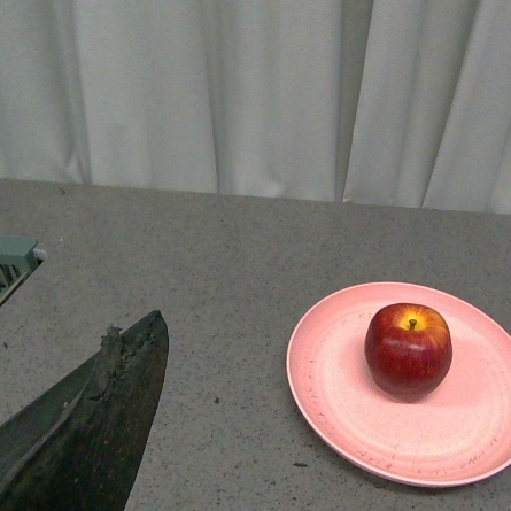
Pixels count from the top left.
Operator: Estimate the distance between the fingertips and the salmon-pink plate at (466, 431). A rough figure will do.
Robot: 349mm
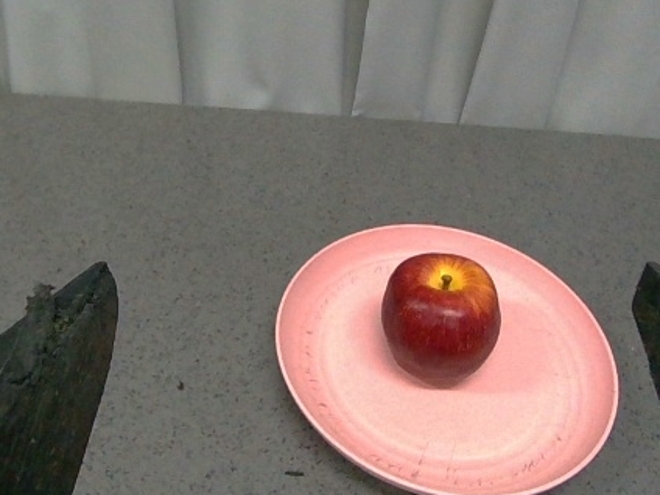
Operator: Estimate the distance between the fingertips and the apple at (439, 301). A rough figure will do.
Robot: 297mm
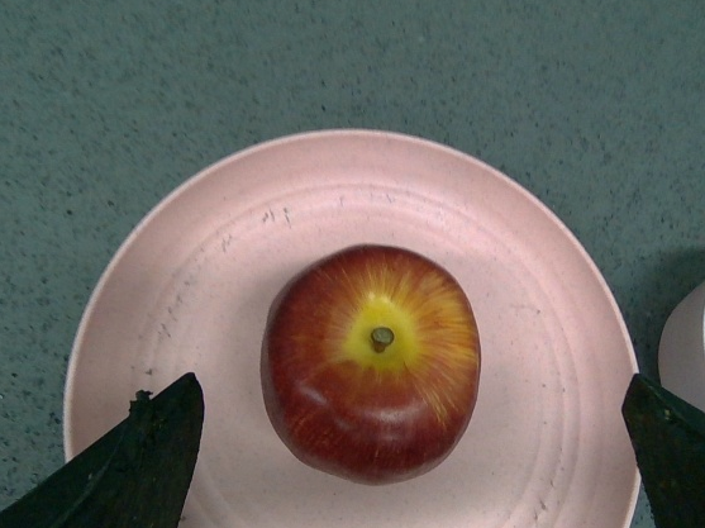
Operator: Estimate the distance between the fingertips and the apple at (371, 350). A rough figure will do.
Robot: 49mm
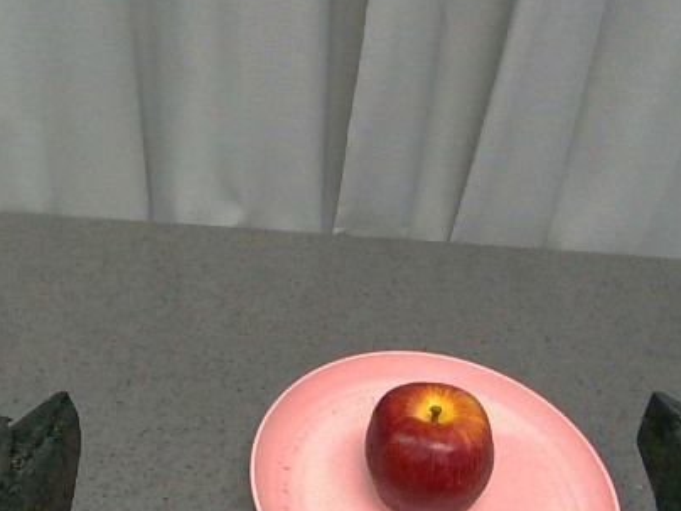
Operator: Estimate the distance between the fingertips and the apple at (428, 446). A rough figure will do.
Robot: 295mm
